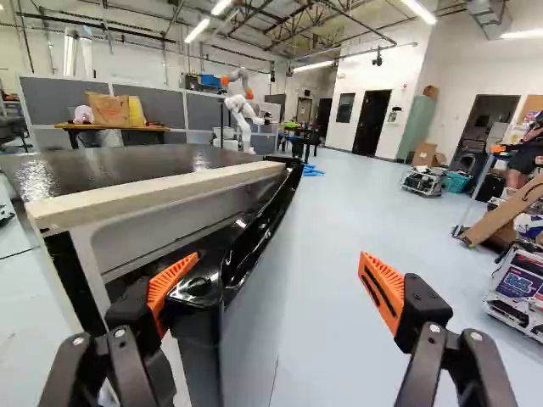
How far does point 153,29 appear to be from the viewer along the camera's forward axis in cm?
498.6

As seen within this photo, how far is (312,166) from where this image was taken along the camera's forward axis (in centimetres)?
418.7

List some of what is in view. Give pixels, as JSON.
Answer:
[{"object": "door", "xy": [247, 331]}]

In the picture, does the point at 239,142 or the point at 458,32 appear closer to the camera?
the point at 239,142

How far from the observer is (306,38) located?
6.696 m

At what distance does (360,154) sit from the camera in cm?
711.1

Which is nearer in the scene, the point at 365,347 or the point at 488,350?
the point at 488,350

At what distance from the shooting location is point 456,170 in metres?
3.934

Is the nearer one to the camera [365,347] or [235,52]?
[365,347]

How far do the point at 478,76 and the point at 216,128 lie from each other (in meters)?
6.362

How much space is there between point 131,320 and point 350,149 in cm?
799.7

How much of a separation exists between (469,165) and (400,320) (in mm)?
5154

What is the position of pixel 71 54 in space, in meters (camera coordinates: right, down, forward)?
(-2.445, -1.859, 2.238)

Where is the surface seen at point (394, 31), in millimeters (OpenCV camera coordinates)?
(3129, -4975, 5395)

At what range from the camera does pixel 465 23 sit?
4561 mm

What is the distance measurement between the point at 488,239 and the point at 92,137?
444.5cm

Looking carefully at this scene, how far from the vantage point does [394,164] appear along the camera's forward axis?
604.3cm

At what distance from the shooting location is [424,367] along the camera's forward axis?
0.086 meters
